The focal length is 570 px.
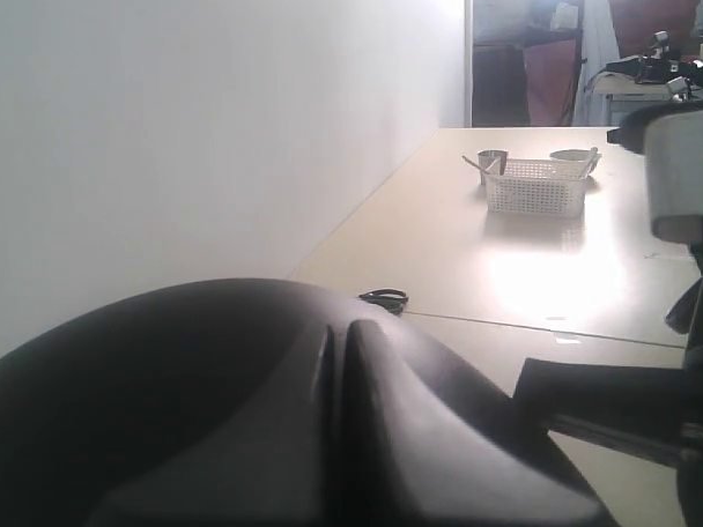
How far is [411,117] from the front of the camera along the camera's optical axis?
4.372 ft

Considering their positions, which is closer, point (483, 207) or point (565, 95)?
point (483, 207)

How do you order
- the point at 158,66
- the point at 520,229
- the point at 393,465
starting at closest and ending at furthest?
the point at 393,465 → the point at 158,66 → the point at 520,229

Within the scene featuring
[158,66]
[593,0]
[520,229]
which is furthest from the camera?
[593,0]

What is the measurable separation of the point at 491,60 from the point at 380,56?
1780 mm

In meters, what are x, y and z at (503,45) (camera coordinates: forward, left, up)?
(2.676, -0.721, 1.034)

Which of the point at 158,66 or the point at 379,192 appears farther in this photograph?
the point at 379,192

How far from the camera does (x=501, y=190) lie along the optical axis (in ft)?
3.65

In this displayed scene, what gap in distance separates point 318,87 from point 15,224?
0.55m

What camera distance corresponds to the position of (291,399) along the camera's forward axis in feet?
0.28

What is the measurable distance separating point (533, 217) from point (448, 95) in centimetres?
67.0

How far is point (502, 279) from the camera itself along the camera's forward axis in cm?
87.1

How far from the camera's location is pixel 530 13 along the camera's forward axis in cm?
261.6

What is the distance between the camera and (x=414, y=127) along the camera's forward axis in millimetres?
1365

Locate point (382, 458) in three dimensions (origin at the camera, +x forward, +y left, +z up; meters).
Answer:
(0.069, -0.004, -0.023)

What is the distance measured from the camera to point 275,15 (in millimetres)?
764

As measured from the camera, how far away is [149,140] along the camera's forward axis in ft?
1.90

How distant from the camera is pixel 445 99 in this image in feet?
5.17

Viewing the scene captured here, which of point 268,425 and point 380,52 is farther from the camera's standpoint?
point 380,52

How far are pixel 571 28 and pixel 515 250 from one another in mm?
2167

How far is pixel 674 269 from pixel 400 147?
638 millimetres

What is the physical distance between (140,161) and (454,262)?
0.54m

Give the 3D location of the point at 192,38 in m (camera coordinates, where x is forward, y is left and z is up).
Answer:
(0.620, 0.176, 0.249)
